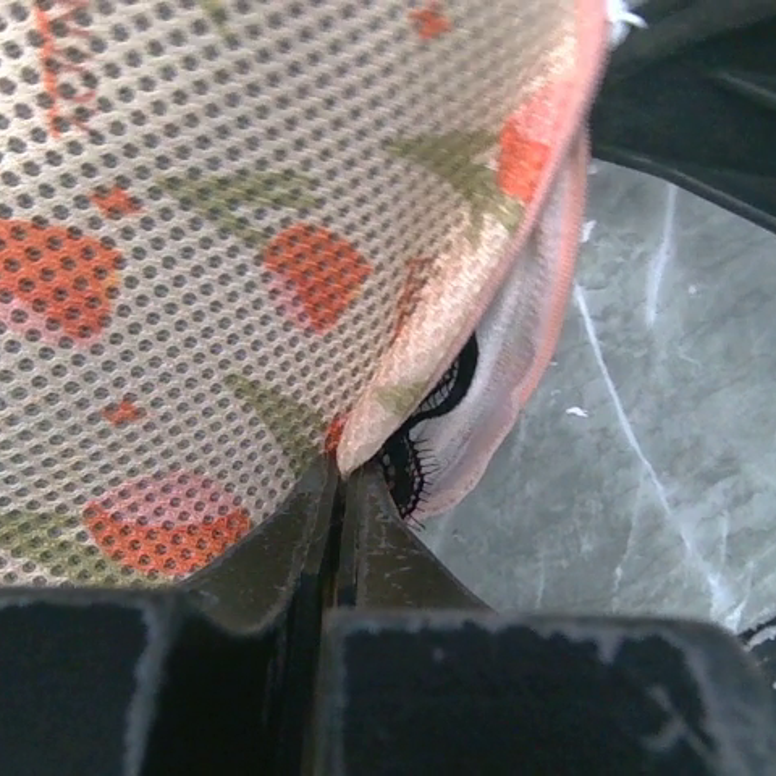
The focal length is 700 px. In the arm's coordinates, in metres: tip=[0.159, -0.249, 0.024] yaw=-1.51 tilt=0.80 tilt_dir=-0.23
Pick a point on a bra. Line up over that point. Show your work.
Bra: at (430, 424)
Spot straight below the gripper: (329, 454)
Gap right in the image ≈ 0.020 m
Gap up in the image ≈ 0.010 m
Image right, in the arm's axes = (cos(yaw), sin(yaw)) = (cos(-1.51), sin(-1.51)) = (0.061, -0.998)
Image up, in the arm's axes = (-sin(yaw), cos(yaw)) = (0.998, 0.061)
Move = gap right * image right + gap up * image up = 0.020 * (0.061, -0.998) + 0.010 * (0.998, 0.061) = (0.011, -0.019) m
New position = tip + move = (0.159, -0.249) + (0.011, -0.019) = (0.170, -0.268) m
Distance to move = sqrt(0.011^2 + (-0.019)^2) = 0.022 m
Already lined up (within 0.02 m)? 0.022 >= 0.02, so no
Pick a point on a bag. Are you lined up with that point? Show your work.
Bag: at (99, 243)
Spot straight below the gripper: (329, 454)
Gap right in the image ≈ -0.045 m
Gap up in the image ≈ 0.046 m
Image right, in the arm's axes = (cos(yaw), sin(yaw)) = (cos(-1.51), sin(-1.51)) = (0.061, -0.998)
Image up, in the arm's axes = (-sin(yaw), cos(yaw)) = (0.998, 0.061)
Move = gap right * image right + gap up * image up = -0.045 * (0.061, -0.998) + 0.046 * (0.998, 0.061) = (0.043, 0.048) m
New position = tip + move = (0.159, -0.249) + (0.043, 0.048) = (0.202, -0.201) m
Distance to move = sqrt(0.043^2 + 0.048^2) = 0.064 m
Lined up (within 0.02 m)? 0.064 >= 0.02, so no
